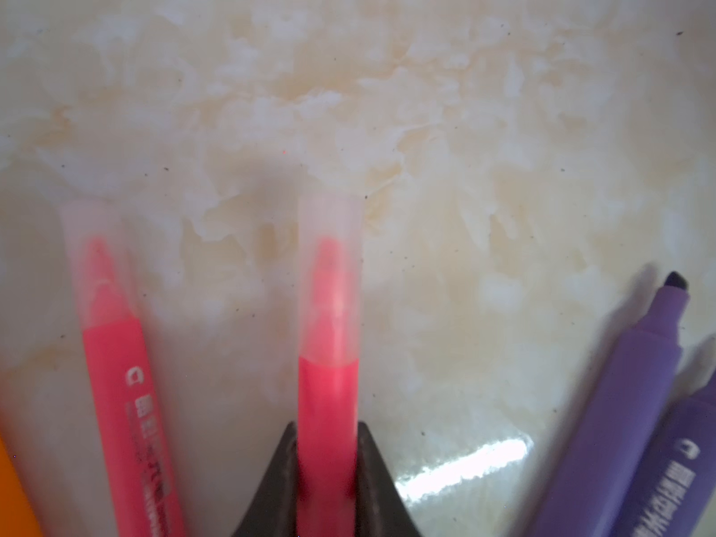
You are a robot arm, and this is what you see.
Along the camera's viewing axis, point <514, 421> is 11.2 cm out.
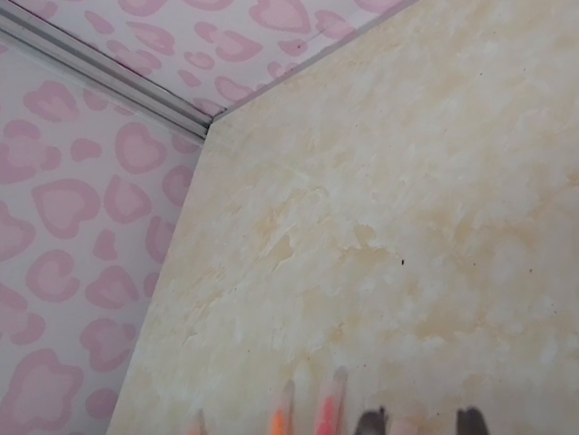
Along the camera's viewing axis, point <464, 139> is 34.2 cm out.
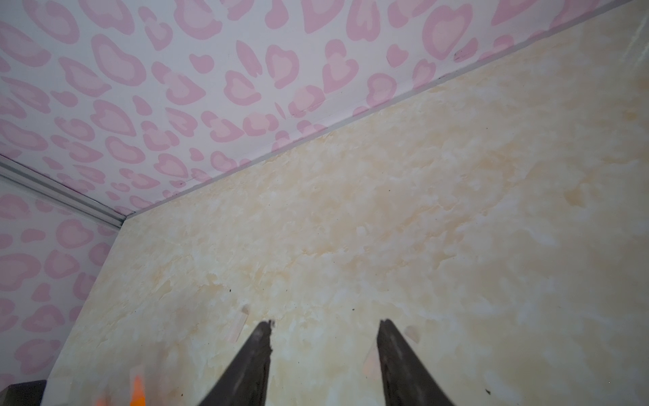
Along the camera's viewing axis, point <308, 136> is 46.9 cm out.
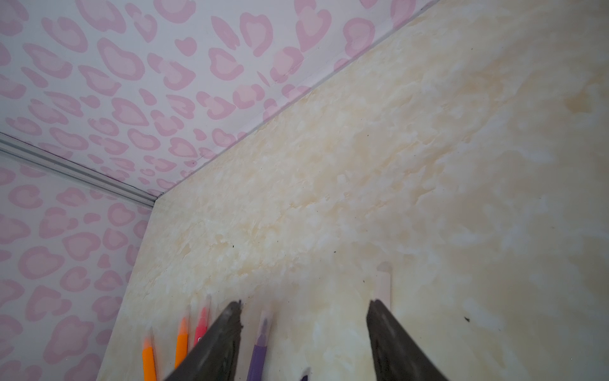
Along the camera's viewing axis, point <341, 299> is 23.4 cm out.
